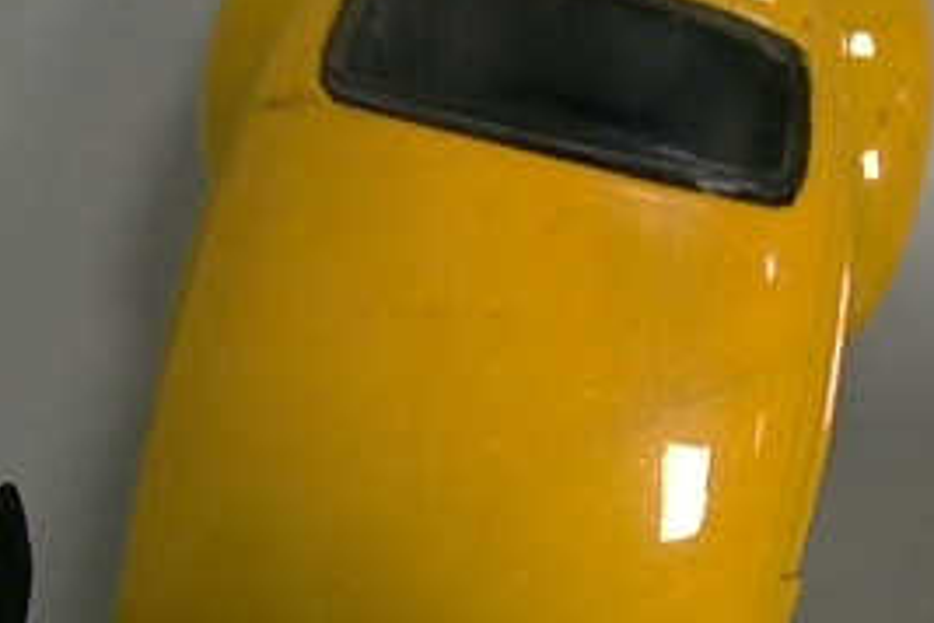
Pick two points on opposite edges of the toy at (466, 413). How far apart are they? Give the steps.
Actual size ~ 3.7 cm
Endpoints: (167, 350), (821, 488)
Size in pixels = sqrt((821 - 167)**2 + (488 - 350)**2) = 668 px
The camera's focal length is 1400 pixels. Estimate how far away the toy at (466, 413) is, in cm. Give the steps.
Distance from the camera = focal length * actual size / size in pixels = 1400 * 3.7 / 668 = 7.8 cm
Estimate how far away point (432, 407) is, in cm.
7.2
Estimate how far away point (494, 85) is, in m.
0.075
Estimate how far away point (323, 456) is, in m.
0.073
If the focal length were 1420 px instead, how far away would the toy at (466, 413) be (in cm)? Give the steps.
Distance from the camera = focal length * actual size / size in pixels = 1420 * 3.7 / 668 = 7.9 cm
